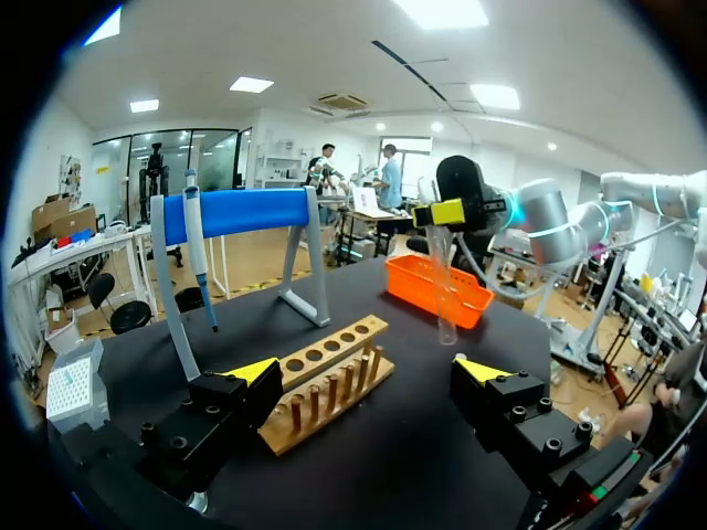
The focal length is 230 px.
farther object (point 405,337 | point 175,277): Point 175,277.
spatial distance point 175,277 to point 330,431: 2.74 meters.
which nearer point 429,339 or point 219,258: Point 429,339.
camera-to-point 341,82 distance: 2.55 meters.
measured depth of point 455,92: 2.32 meters.
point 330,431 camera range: 0.26 meters.
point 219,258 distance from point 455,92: 3.95 meters.
